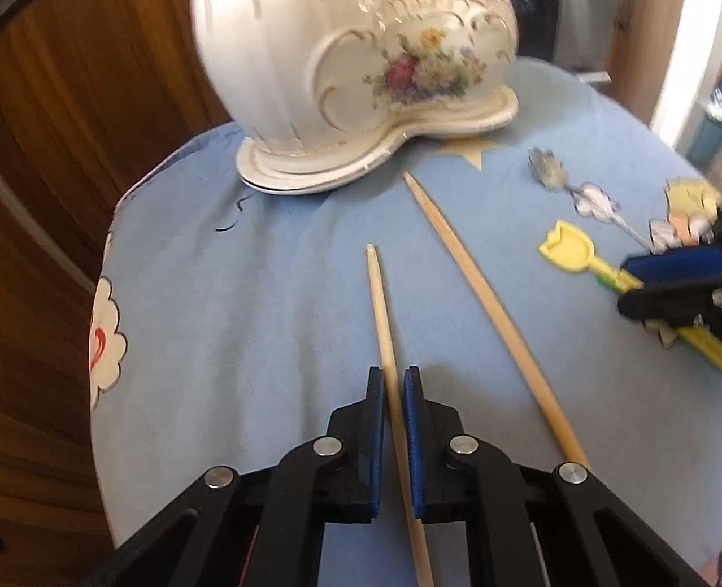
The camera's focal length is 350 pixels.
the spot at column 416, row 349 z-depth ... 132 millimeters
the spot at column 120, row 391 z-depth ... 140 millimeters
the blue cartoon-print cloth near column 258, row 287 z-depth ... 157 millimeters
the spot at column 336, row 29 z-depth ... 107 millimeters
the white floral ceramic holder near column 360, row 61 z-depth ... 123 millimeters
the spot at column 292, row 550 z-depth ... 48 millimeters
